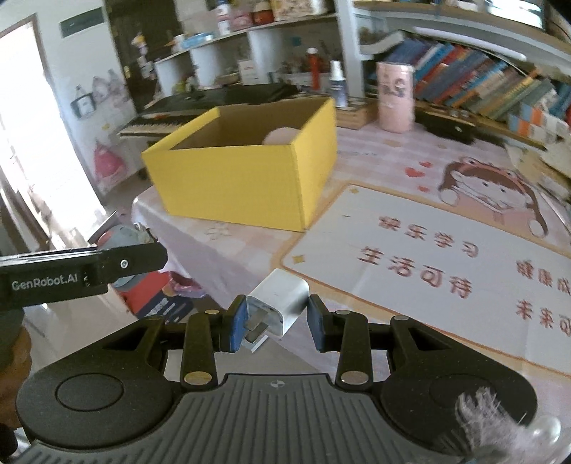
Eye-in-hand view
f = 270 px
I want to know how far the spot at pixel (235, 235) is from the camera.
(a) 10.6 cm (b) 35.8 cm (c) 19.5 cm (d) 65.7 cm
b
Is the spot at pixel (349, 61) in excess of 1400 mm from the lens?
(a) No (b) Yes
a
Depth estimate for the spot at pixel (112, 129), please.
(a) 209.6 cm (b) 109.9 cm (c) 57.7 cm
a
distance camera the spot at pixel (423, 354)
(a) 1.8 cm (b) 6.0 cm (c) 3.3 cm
b
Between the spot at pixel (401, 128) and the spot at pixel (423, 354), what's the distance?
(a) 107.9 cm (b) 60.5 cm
b
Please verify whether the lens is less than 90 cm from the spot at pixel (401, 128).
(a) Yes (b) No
a
